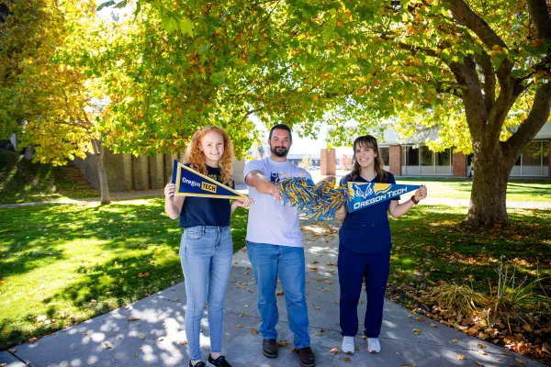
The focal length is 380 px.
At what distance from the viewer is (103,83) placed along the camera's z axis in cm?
1116

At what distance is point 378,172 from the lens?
12.7 ft

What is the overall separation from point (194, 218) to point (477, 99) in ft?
30.1

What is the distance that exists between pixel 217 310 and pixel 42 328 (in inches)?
91.6

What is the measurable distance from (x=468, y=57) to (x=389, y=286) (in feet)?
22.9

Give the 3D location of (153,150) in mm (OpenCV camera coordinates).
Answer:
(-4045, -1084, 12680)

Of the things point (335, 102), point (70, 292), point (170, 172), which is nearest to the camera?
point (70, 292)

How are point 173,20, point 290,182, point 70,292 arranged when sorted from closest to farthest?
point 290,182 < point 173,20 < point 70,292

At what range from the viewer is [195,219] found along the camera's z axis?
3303 mm

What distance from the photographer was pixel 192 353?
332 centimetres

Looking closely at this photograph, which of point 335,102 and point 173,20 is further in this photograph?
point 335,102

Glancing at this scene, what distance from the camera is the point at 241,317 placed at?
4.63m

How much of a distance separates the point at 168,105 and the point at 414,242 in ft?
20.8

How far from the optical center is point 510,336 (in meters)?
4.04

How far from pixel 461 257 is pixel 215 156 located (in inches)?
236

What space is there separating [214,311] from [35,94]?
14.3 metres

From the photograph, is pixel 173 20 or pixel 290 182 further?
pixel 173 20

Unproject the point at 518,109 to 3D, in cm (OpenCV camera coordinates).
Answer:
(904, -275, 1420)

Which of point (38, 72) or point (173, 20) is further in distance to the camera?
point (38, 72)

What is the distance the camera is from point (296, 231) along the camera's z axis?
362 cm

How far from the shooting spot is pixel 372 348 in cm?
374

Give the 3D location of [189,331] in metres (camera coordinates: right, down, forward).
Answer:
(-0.74, 1.27, 3.28)

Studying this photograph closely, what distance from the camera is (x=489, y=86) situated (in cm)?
1020
